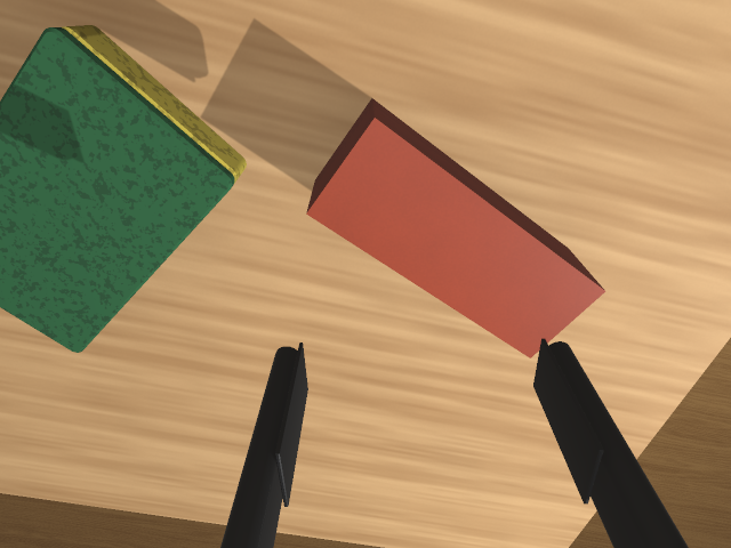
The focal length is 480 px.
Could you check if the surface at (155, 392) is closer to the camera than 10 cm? No.
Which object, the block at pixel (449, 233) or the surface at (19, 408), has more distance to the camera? The surface at (19, 408).
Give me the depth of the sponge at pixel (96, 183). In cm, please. About 15.7 cm.
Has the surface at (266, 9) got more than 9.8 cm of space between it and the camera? Yes.
